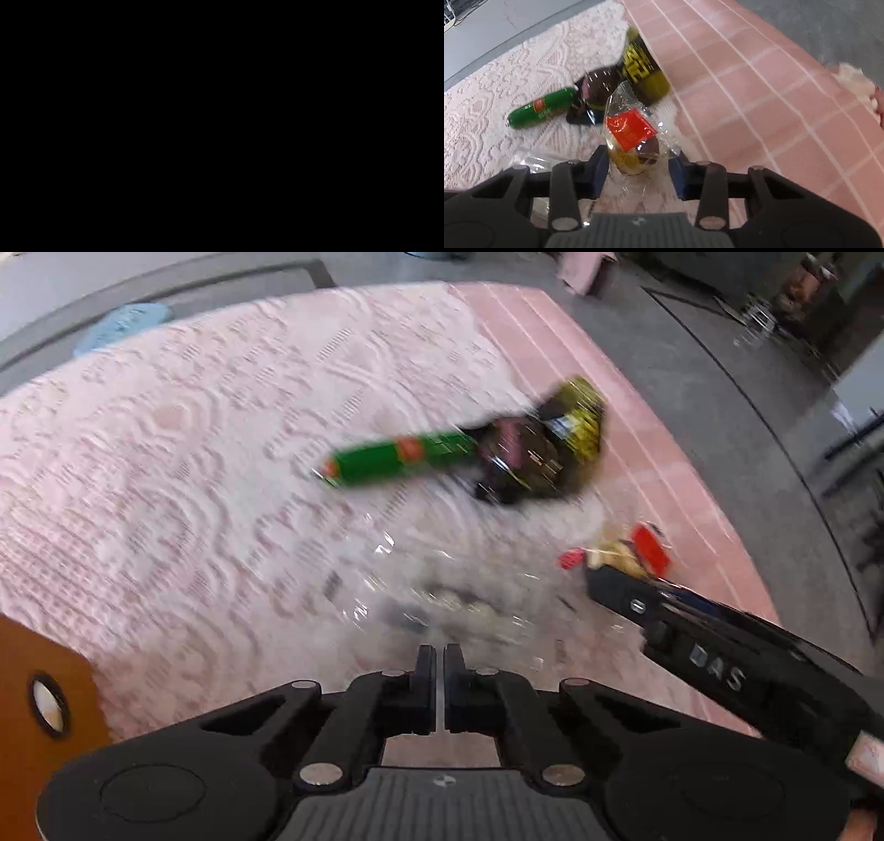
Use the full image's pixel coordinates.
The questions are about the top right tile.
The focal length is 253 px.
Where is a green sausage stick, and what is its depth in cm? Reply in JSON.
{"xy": [543, 109], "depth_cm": 23.1}
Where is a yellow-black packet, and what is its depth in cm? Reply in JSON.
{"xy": [643, 70], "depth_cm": 20.6}
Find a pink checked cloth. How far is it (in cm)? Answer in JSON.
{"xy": [760, 84], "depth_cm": 19.5}
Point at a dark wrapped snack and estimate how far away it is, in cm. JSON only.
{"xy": [598, 85], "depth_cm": 21.4}
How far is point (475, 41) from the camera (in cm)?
139.7
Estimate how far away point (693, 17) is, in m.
0.292
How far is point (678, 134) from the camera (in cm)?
18.8
